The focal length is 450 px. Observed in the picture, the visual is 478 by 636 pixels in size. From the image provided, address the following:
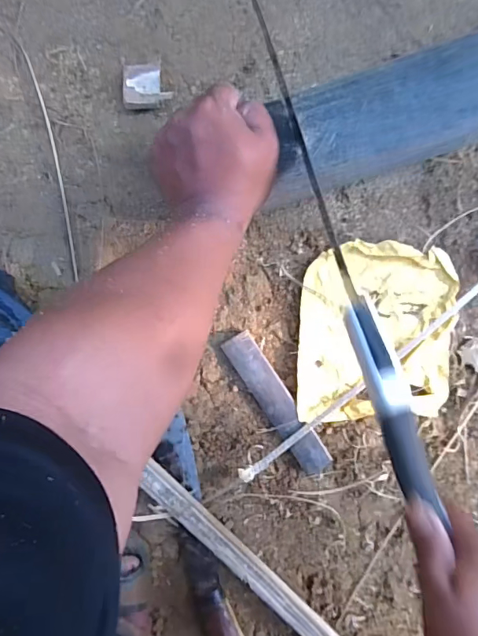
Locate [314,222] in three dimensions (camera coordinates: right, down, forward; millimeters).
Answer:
(78, -98, 463)

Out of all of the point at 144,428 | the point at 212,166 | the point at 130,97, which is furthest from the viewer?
the point at 130,97

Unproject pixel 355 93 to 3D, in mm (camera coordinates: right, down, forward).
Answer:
(95, -182, 366)

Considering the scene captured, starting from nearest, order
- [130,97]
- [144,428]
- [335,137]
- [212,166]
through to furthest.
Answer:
[144,428], [212,166], [335,137], [130,97]

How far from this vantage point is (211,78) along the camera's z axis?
45.4 cm

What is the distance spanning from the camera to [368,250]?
461 millimetres

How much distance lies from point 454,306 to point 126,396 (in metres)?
0.377

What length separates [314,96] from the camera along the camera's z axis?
37.1 centimetres

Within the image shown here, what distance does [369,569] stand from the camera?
48.6 cm

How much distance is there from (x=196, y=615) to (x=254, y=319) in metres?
0.323

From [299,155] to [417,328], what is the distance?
0.219 metres

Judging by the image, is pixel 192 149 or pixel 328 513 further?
pixel 328 513

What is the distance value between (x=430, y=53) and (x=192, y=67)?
0.733 ft

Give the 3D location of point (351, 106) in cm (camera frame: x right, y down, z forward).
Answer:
(9.1, -17.1, 36.4)

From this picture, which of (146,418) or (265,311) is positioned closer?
(146,418)

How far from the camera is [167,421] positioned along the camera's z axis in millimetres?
244

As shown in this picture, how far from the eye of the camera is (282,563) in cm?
49.4

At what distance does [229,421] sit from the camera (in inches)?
18.72

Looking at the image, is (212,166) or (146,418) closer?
(146,418)

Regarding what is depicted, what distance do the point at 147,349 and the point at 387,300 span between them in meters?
0.313

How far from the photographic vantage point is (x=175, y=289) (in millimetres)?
254

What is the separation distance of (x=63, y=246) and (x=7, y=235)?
0.062 m

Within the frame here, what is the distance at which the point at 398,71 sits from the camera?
0.364 meters
